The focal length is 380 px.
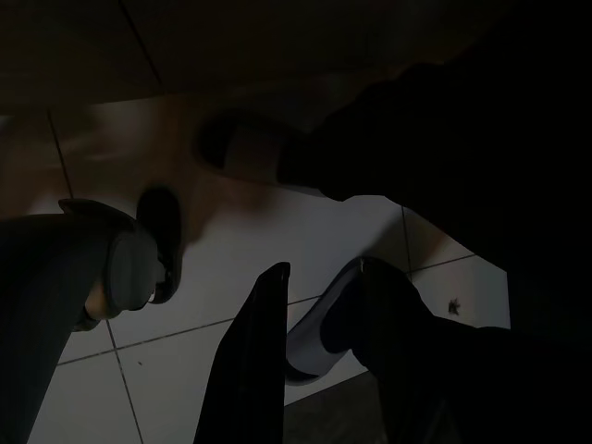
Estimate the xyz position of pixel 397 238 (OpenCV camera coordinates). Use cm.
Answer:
(18.6, 4.3, 68.9)

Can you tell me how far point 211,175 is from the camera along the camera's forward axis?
588mm

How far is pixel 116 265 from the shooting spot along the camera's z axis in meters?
0.272

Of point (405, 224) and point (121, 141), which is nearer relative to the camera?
point (121, 141)

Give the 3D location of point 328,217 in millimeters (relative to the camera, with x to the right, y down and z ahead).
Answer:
(56, 5, 647)

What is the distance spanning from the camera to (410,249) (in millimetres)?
699

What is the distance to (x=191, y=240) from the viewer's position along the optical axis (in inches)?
23.51

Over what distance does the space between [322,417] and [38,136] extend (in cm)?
66.6

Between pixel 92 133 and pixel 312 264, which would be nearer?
pixel 92 133

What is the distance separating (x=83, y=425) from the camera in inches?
23.56

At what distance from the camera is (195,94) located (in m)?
0.564

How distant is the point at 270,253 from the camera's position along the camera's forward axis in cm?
62.9

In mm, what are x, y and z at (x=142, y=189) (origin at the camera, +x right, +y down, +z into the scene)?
(-235, -40, 570)

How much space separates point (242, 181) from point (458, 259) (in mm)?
444

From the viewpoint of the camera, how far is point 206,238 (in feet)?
1.973

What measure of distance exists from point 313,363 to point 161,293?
28.7 cm

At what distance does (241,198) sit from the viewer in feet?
1.981

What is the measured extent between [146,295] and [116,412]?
0.376 m

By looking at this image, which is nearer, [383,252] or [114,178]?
[114,178]

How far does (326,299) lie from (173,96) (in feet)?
1.352

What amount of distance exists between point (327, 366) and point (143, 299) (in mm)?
413
